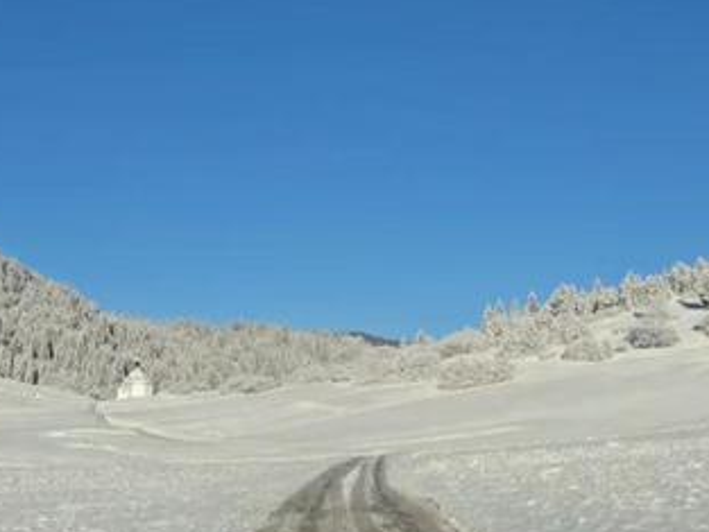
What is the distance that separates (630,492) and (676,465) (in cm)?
528

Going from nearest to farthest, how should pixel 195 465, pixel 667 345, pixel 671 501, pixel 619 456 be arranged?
1. pixel 671 501
2. pixel 619 456
3. pixel 195 465
4. pixel 667 345

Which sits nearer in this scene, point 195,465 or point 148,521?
point 148,521

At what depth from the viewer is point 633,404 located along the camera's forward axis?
61.6m

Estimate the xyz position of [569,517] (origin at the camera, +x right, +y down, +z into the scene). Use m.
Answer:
(3.22, 3.77, 17.10)

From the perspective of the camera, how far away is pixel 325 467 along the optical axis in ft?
128

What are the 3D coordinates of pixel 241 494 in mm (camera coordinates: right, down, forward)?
(-2683, 5408, 26838)

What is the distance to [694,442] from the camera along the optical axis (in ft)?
108

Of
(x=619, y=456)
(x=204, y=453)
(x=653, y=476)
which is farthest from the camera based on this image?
(x=204, y=453)

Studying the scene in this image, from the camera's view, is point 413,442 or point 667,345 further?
point 667,345

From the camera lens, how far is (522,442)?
1953 inches

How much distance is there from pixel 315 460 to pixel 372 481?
16.3 meters

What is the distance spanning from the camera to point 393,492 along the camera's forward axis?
2541 centimetres

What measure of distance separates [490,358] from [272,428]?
16.0 metres

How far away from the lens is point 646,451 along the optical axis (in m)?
31.0

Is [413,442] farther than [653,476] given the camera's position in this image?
Yes

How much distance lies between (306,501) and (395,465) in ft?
43.5

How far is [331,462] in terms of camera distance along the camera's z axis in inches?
1669

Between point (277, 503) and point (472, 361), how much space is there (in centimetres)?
5636

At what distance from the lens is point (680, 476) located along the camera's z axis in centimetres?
2148

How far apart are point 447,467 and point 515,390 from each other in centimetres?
4062

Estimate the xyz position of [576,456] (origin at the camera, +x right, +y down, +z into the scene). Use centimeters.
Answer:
(628, 538, 3223)

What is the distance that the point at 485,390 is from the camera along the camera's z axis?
7432cm
